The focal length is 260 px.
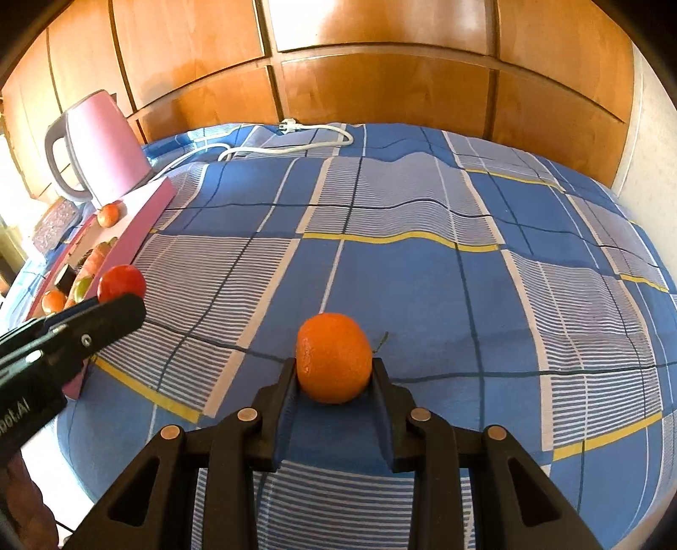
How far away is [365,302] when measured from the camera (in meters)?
0.155

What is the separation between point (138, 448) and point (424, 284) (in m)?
0.206

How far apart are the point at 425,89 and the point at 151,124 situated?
59.3 centimetres

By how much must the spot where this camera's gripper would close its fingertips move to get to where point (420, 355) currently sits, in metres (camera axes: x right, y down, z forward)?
(0.044, -0.005, -0.002)

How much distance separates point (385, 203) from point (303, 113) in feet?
1.037

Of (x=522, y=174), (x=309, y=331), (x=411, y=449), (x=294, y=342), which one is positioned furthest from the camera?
(x=522, y=174)

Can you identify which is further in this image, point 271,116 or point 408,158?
point 271,116

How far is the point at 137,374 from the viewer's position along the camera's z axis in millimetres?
131

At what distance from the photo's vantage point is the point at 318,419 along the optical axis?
0.110m

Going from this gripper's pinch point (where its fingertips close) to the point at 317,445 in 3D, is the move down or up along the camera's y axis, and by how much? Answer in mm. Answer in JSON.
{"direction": "down", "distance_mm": 30}

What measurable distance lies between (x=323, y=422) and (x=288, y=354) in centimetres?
4.3

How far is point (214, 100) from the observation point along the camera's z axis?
1.210ft

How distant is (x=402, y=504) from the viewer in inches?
3.20

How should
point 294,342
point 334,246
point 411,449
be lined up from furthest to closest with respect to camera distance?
point 334,246
point 294,342
point 411,449

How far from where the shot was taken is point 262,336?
0.145 meters

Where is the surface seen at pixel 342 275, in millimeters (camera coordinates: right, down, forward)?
(6, -13, 171)

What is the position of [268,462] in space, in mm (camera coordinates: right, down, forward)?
(-19, 48, 62)

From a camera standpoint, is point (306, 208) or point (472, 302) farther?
point (306, 208)

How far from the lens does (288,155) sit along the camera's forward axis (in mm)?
291

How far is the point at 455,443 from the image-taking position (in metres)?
0.060

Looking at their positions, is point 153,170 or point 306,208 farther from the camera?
point 153,170

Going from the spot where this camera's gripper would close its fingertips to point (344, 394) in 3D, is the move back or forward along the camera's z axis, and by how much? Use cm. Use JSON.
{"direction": "back", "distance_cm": 3.2}

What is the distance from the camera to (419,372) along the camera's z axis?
0.392 feet

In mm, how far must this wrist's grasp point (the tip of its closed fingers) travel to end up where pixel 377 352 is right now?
23

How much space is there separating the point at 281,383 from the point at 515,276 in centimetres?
16.9

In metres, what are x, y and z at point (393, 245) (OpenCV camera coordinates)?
(0.044, -0.036, 0.184)

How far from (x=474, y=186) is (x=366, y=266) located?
0.176 metres
